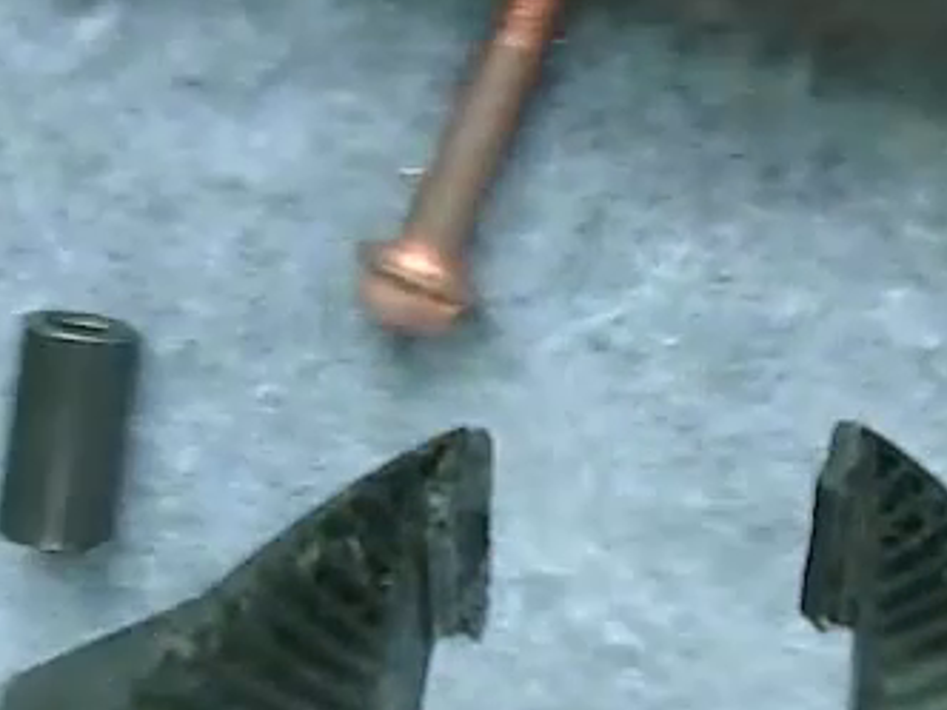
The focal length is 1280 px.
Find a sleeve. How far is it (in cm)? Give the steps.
Location: (69, 426)
Edges: (52, 552), (85, 315)
Size in the image = √((85 − 52)² + (552 − 315)²) = 239 px
Actual size ≈ 3.6 cm
Distance = focal length × actual size ÷ size in the image = 1280 × 3.6 ÷ 239 = 19.3 cm
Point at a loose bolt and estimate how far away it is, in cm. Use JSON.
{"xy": [497, 98], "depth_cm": 18.8}
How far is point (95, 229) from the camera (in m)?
0.209
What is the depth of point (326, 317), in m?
0.203
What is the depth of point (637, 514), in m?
0.194
